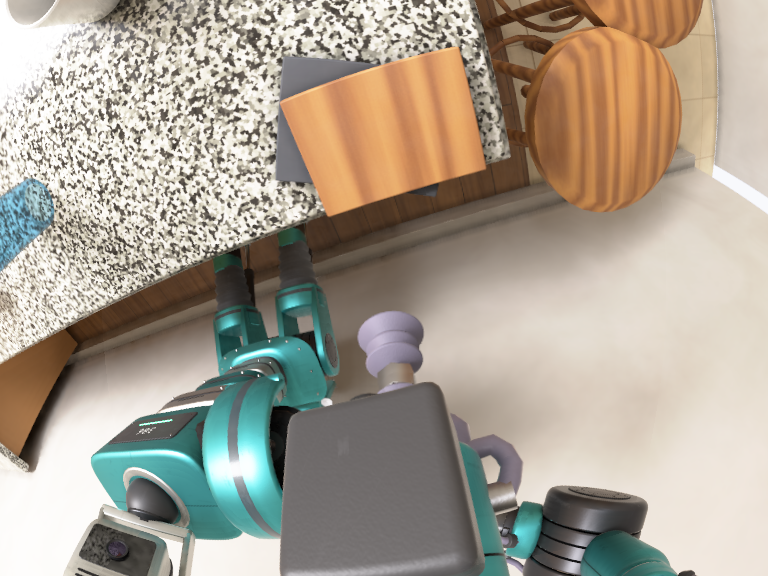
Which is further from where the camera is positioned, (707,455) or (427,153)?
(707,455)

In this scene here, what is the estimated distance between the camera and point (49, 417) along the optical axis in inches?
49.80

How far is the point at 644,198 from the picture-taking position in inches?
44.53

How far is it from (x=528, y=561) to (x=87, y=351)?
2293mm

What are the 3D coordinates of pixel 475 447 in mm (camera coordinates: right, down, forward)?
(24, 43, 88)

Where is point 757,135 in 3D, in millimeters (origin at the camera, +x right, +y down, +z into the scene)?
(1712, -699, 890)

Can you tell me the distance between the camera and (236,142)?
0.31m

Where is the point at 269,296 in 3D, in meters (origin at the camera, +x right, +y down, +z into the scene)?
(-0.466, 0.035, 1.412)

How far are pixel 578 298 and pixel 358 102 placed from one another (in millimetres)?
861

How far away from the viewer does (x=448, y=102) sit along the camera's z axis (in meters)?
0.28

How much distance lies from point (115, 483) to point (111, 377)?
141.3 centimetres

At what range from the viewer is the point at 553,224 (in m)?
1.19

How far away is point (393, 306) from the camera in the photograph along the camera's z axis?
44.36 inches

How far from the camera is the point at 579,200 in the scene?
647mm

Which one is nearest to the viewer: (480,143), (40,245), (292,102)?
(292,102)

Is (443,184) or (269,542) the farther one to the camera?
(443,184)

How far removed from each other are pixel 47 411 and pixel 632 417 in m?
2.58

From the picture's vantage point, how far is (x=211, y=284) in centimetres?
149.4

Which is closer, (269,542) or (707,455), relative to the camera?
(707,455)

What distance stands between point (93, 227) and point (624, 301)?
44.66 inches

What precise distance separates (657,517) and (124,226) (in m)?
0.95

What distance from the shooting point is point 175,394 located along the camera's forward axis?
1118 millimetres

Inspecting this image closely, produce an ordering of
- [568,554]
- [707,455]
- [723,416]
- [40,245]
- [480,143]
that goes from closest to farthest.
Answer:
[568,554] < [480,143] < [40,245] < [707,455] < [723,416]
